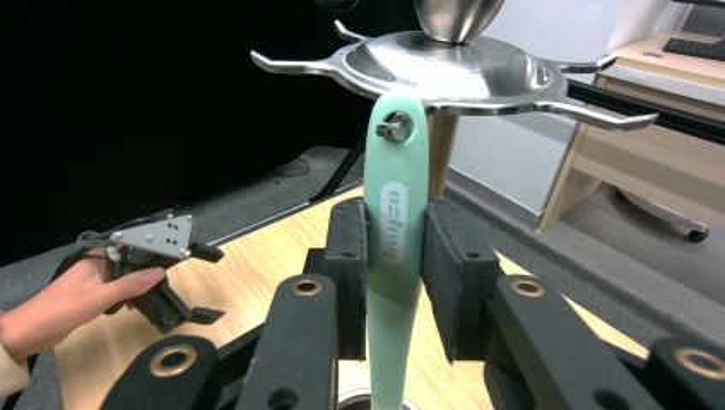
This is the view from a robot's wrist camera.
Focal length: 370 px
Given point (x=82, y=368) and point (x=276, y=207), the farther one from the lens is point (x=276, y=207).
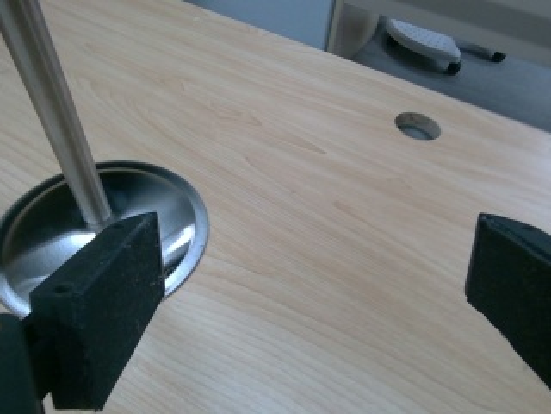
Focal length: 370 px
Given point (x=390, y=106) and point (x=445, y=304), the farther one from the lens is point (x=390, y=106).
